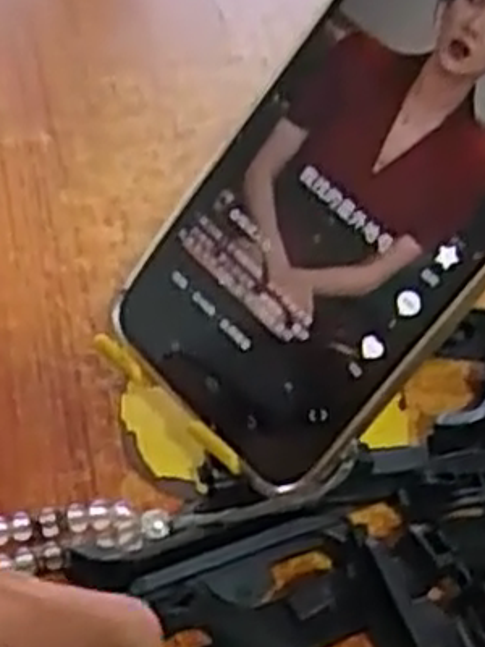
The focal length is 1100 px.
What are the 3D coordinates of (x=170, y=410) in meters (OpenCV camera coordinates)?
(-0.023, 0.028, 0.352)

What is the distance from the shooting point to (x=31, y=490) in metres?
0.326

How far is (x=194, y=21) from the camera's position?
1.735 ft

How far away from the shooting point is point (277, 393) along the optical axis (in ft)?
0.980

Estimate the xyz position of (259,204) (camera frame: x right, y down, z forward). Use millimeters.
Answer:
(5, -31, 302)

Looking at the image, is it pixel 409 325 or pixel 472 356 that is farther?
pixel 472 356

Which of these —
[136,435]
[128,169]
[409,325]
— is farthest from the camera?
[128,169]

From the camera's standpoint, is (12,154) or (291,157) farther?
(12,154)

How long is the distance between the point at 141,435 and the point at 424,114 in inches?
5.15

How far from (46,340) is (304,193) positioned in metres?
0.116

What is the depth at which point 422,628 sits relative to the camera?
0.964ft

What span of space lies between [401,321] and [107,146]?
0.646 ft

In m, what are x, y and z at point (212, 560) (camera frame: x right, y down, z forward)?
(-0.008, 0.064, 0.296)

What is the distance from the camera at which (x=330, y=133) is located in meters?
0.294

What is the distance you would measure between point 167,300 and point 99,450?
5.7 cm

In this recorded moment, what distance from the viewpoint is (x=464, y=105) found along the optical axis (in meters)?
0.281

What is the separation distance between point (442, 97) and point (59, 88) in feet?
0.762

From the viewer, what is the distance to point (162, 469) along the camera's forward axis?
33.6 centimetres

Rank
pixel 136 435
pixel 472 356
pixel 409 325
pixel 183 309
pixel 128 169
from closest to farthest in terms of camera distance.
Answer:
1. pixel 409 325
2. pixel 183 309
3. pixel 136 435
4. pixel 472 356
5. pixel 128 169

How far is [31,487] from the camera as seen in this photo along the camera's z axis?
1.071 feet

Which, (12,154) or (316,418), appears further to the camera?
(12,154)

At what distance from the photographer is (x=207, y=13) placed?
0.534m

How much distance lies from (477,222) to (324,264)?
0.140ft
